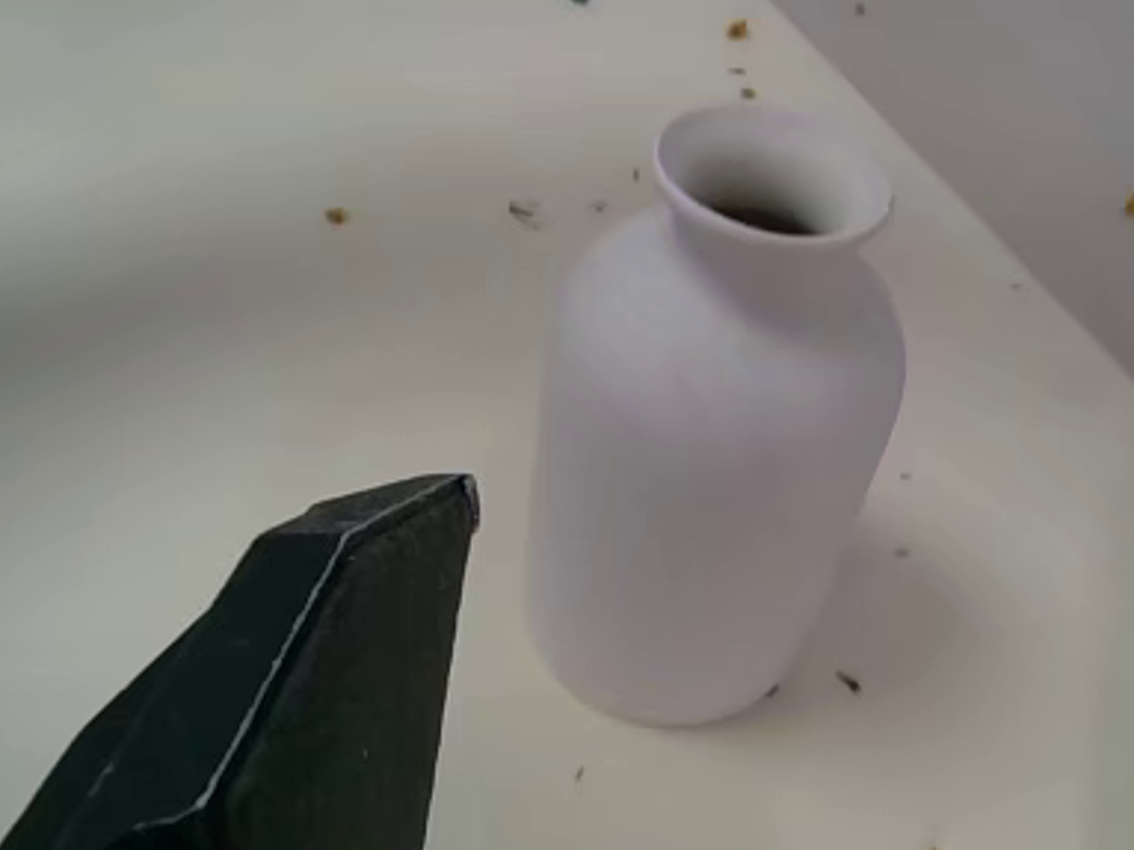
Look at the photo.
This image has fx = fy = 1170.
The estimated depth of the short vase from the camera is 230 mm.
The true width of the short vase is 71 mm.
